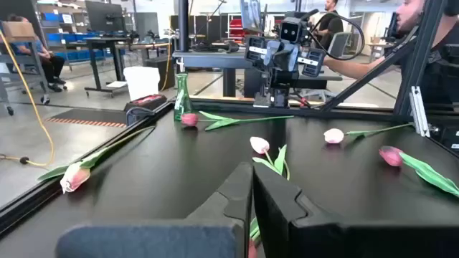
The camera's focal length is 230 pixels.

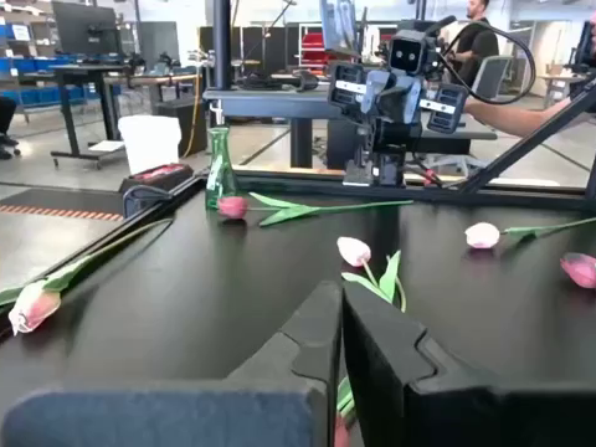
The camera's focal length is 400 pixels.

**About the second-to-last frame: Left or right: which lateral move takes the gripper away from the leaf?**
Right.

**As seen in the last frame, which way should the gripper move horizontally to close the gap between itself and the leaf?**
Left.

